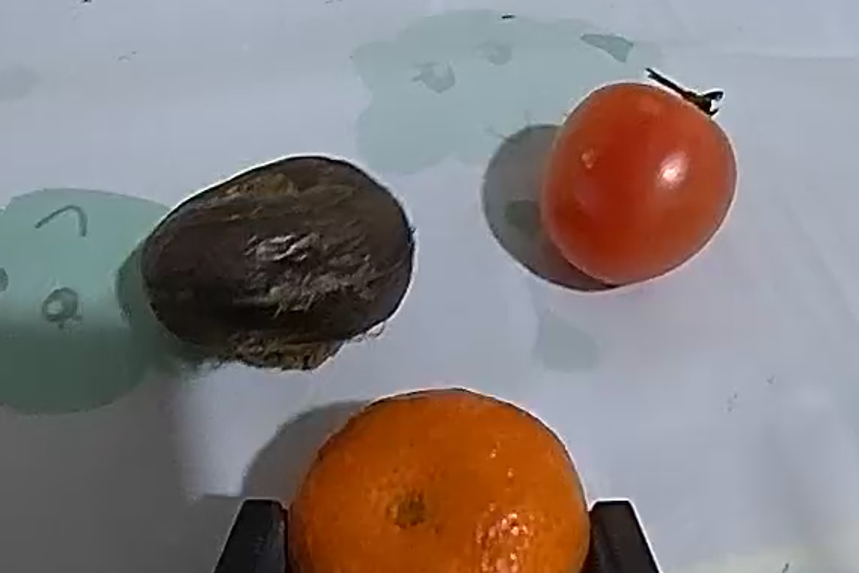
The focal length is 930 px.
If the arm is centered on the orange at column 440, row 514 and needs to be centered on the red tomato at column 641, row 168, does it move left or right in the camera view? Return JSON.
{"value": "right"}
If a scanner read the photo column by column starting from the left, which would it reach first: the red tomato at column 641, row 168 or the orange at column 440, row 514? Return JSON.
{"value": "the orange"}
